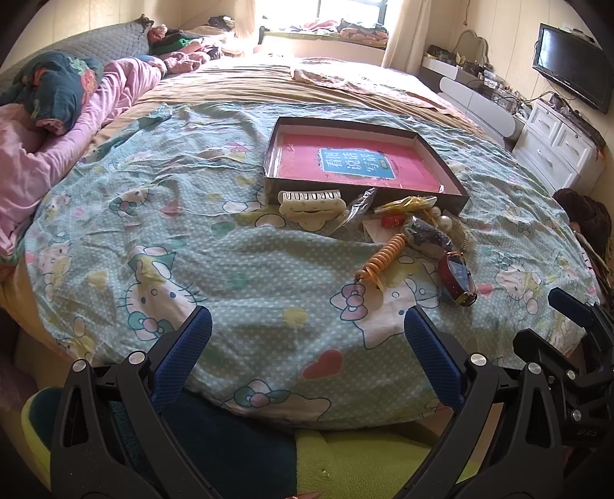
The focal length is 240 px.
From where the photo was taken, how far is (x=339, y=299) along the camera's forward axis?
0.712ft

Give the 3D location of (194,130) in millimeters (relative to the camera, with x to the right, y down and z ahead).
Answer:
(-257, -264, 454)

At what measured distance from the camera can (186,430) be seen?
0.132m

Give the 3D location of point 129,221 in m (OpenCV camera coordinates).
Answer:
(-0.243, -0.032, 0.256)

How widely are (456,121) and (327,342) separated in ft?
3.146

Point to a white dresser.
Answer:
(560, 150)

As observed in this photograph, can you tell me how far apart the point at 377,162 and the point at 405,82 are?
1.183m

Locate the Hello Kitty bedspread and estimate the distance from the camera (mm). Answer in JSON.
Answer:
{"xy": [192, 250], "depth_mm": 233}

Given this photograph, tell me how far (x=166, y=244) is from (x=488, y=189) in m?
0.593

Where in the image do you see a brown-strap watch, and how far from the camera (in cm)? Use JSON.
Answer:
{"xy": [459, 278], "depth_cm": 21.3}

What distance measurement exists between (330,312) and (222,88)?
88.7cm

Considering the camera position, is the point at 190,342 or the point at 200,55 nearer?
the point at 190,342

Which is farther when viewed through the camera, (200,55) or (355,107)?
(200,55)

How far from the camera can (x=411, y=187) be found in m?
0.352

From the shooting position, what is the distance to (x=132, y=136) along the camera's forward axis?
43.1cm

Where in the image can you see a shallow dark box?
[457,194]

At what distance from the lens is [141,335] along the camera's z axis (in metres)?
0.170

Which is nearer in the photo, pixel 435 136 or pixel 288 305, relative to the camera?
pixel 288 305

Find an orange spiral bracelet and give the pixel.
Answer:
(378, 259)

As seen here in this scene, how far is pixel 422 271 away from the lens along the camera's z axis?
0.242m

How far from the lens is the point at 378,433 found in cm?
17.8

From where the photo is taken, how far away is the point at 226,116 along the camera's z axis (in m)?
0.500
